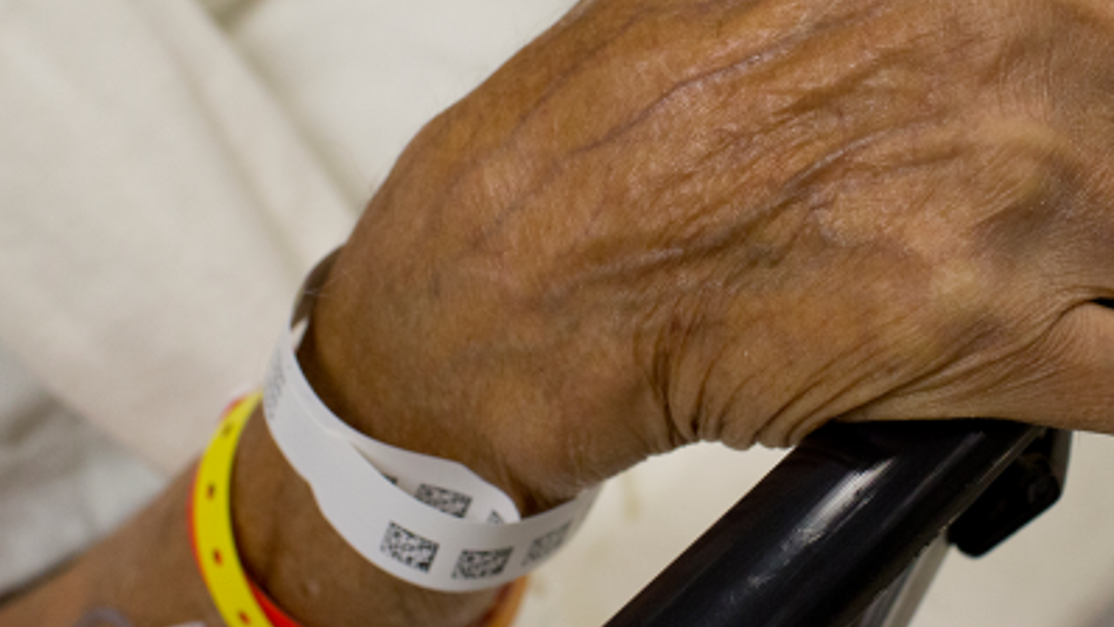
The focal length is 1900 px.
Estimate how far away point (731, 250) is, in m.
0.24
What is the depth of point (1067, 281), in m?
0.24
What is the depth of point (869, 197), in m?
0.23
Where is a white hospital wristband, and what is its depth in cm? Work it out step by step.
Pixel: (404, 491)
Opposite edges: (261, 393), (530, 572)
Apparent size = √((530 − 261)² + (572 − 393)²) = 323 px
Physical size ≈ 4.5 cm
Distance = focal length × physical size / apparent size = 1900 × 4.5 / 323 = 26.5 cm
